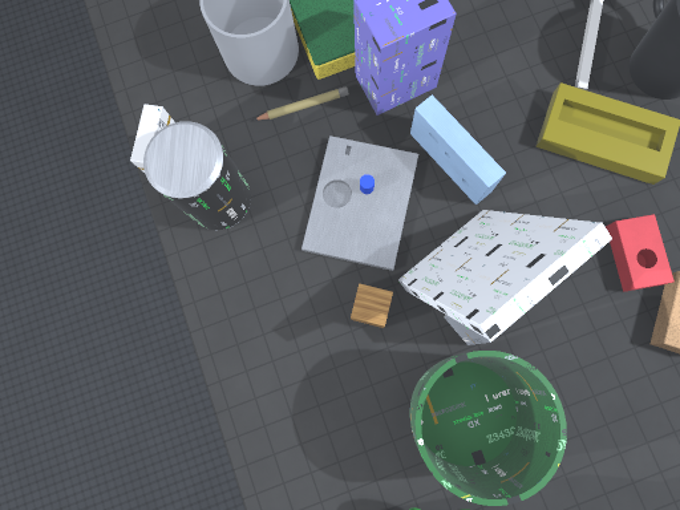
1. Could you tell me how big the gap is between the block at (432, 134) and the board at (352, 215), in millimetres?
10 millimeters.
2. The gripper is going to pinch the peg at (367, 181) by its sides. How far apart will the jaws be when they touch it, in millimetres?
14 millimeters.
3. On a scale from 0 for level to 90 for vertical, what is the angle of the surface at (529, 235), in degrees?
67 deg.
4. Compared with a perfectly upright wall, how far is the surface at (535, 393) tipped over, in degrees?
2 deg.
